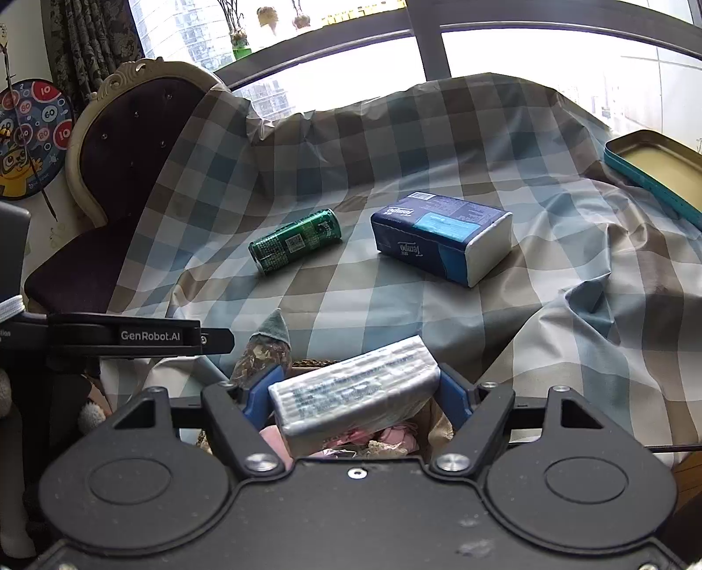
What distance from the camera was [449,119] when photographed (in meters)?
0.64

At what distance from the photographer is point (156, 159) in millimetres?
684

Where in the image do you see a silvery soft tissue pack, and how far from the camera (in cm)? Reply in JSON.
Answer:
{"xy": [355, 390], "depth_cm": 12.0}

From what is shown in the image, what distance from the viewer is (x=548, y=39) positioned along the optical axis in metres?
0.67

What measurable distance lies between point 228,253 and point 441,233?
45.4 centimetres

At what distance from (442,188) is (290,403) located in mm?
590

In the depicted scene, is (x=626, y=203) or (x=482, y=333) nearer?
(x=482, y=333)

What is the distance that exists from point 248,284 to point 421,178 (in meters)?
0.41

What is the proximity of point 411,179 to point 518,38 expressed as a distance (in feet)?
2.10

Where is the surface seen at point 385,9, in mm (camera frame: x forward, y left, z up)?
(679, -70, 792)

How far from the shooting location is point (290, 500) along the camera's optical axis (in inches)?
1.82

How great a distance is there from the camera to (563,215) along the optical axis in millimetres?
423

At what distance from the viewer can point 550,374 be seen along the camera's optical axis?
22.6cm

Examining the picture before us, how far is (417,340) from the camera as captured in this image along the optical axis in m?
0.14

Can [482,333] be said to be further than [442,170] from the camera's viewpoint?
No

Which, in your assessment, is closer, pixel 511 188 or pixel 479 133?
pixel 511 188

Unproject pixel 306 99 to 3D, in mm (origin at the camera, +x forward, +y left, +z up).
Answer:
(904, 172, 595)

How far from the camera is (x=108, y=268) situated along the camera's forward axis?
595mm
